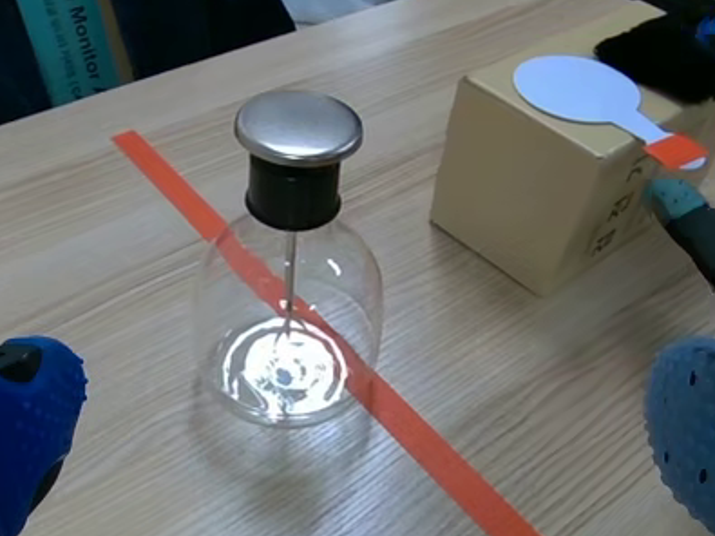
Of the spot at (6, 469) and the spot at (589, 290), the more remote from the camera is the spot at (589, 290).
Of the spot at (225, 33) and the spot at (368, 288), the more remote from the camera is the spot at (225, 33).
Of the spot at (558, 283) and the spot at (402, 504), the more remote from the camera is the spot at (558, 283).
